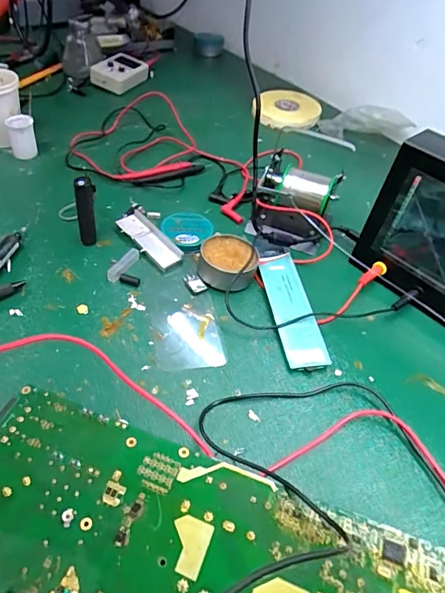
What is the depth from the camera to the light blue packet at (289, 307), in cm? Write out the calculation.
Opposite edges: (273, 257), (311, 368)
Physical span parallel to the image plane: about 12.2 cm
Span in the image = sqrt((311 - 273)^2 + (368 - 257)^2) = 117 px
Focal length: about 440 px
Distance from the camera = focal length * physical span / span in the image = 440 * 12.2 / 117 = 45.9 cm
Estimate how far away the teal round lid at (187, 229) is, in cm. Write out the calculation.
Opposite edges: (160, 229), (214, 229)
Physical span parallel to the image plane: about 6.5 cm
Span in the image = 214 - 160 = 54 px
Distance from the camera = focal length * physical span / span in the image = 440 * 6.5 / 54 = 53.0 cm
